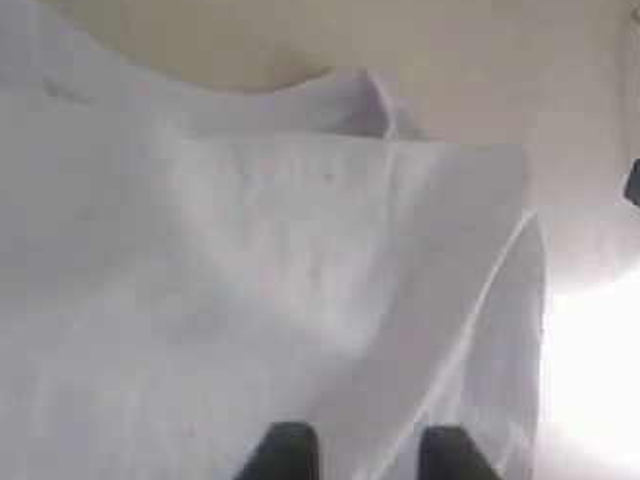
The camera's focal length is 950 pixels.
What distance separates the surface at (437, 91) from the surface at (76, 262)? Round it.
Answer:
0.23 meters
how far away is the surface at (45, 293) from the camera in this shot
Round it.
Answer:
0.30 meters
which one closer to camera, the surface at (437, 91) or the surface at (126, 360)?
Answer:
the surface at (126, 360)
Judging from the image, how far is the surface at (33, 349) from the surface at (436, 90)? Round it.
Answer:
0.25 meters
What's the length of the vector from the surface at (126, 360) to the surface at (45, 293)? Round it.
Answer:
0.04 meters
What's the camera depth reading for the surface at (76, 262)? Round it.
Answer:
0.31 meters
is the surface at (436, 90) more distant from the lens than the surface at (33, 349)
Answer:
yes
